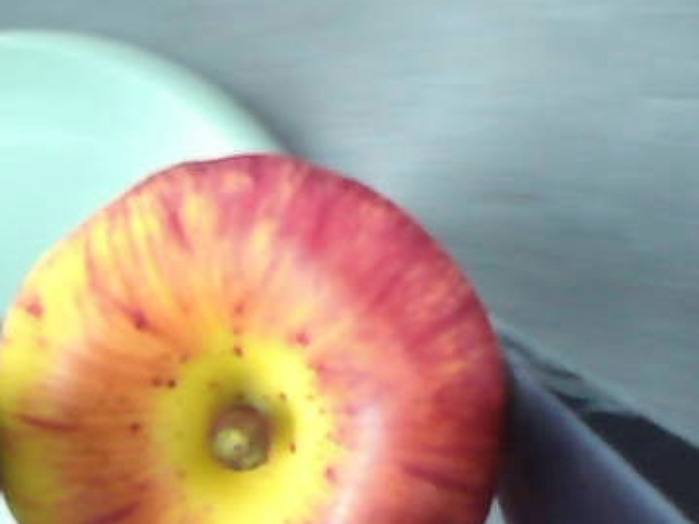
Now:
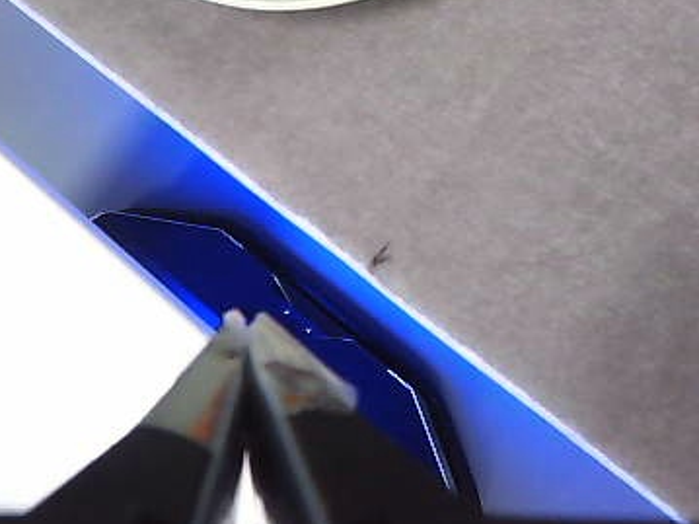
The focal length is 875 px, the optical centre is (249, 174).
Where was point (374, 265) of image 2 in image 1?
out of view
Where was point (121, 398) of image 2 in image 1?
out of view
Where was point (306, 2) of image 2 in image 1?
out of view
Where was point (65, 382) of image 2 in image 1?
out of view
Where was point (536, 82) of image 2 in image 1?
out of view
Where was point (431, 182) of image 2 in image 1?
out of view
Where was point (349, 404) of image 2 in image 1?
on the gripper
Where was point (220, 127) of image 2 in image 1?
out of view
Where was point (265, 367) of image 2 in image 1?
on the gripper
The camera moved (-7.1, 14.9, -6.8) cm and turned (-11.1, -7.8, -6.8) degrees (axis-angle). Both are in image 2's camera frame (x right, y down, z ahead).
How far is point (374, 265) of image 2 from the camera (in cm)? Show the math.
Same point in image 1: out of view, so can't triangulate
Estimated depth ≈ 30.8 cm
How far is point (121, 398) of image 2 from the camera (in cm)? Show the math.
Same point in image 1: out of view, so can't triangulate
Estimated depth ≈ 32.5 cm
